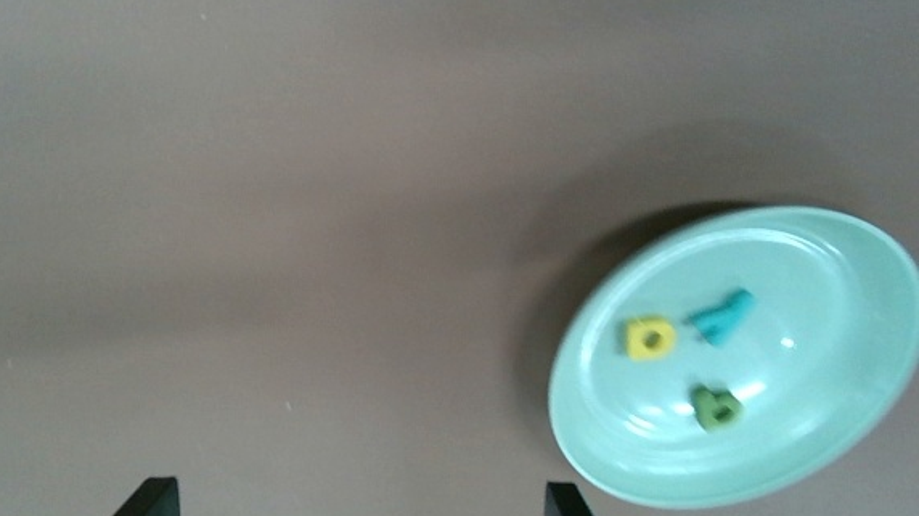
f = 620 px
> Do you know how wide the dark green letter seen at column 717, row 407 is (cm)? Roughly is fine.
2 cm
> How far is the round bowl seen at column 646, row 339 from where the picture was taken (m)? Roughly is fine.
0.33 m
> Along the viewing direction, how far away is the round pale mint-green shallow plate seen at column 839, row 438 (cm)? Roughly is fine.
36 cm
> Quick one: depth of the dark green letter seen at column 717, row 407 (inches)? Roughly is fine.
14 in
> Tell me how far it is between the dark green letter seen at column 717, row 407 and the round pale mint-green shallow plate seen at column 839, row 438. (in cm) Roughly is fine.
7 cm
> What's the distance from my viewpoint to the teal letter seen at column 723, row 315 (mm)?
324 mm
